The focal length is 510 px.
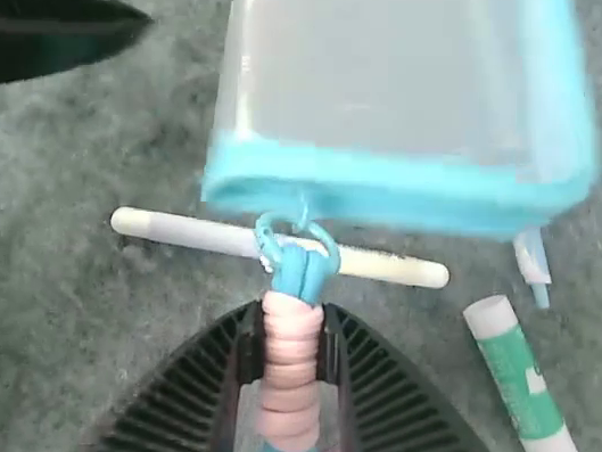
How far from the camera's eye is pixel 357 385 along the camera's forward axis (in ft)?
0.34

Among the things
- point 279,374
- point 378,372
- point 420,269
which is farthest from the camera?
point 420,269

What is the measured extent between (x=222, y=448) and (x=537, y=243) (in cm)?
17.8

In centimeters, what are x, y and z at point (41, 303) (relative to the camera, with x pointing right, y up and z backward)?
(-10.6, -3.2, -21.7)

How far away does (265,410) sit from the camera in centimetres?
13.3

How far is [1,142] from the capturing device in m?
0.22

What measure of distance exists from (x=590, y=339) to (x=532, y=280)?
0.04 metres

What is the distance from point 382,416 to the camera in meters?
0.09

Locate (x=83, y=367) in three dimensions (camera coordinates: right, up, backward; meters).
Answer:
(-0.089, -0.058, -0.215)

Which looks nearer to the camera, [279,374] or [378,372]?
[378,372]

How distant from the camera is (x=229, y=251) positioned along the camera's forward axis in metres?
0.22

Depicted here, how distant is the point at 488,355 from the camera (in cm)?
21.3

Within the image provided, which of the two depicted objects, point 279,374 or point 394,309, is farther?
point 394,309

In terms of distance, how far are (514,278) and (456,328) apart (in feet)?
0.12

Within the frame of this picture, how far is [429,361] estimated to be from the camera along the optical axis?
22.4 centimetres

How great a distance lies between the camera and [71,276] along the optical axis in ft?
0.71

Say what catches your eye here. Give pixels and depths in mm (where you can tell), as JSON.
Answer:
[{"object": "pouch", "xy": [395, 91]}, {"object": "white pen", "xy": [220, 236], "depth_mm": 215}]
